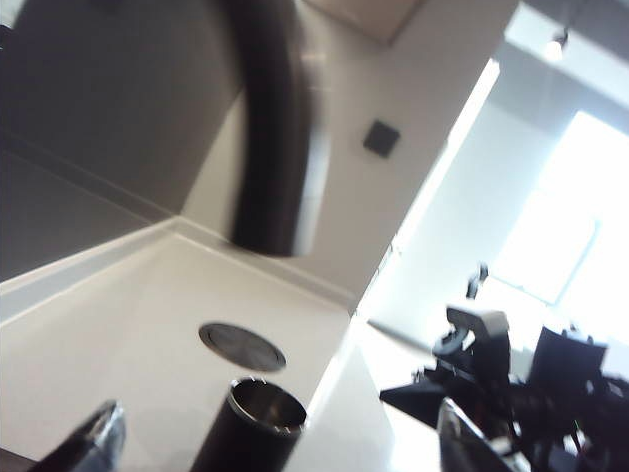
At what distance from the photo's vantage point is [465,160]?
3914 millimetres

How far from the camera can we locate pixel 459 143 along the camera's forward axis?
3.89 meters

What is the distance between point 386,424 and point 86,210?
1.960 ft

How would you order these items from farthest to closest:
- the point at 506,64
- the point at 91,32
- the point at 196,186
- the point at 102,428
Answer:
the point at 506,64, the point at 196,186, the point at 91,32, the point at 102,428

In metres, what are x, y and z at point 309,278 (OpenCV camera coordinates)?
(-0.015, 0.129, 1.368)

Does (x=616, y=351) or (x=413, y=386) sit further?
(x=616, y=351)

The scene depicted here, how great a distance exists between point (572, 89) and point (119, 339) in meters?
4.27

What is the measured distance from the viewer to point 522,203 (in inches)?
156.74

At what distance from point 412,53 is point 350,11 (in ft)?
0.70

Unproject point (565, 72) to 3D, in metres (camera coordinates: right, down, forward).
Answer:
(2.100, -1.369, 3.780)

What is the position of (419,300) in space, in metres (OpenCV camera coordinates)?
(0.949, 0.583, 4.080)

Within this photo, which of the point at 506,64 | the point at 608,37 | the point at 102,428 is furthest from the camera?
the point at 506,64

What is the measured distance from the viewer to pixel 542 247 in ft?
13.32

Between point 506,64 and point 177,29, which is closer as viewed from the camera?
point 177,29

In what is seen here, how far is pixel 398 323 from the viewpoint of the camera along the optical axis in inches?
161.59

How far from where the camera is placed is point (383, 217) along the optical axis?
135.9 cm

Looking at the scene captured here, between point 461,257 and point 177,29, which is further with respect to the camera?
point 461,257

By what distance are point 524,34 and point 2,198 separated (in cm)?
396.4

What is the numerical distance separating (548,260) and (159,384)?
4189 mm

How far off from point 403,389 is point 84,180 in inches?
20.11

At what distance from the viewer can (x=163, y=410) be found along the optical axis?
54.1cm

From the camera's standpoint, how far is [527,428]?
418mm

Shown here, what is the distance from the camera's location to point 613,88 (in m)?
3.65
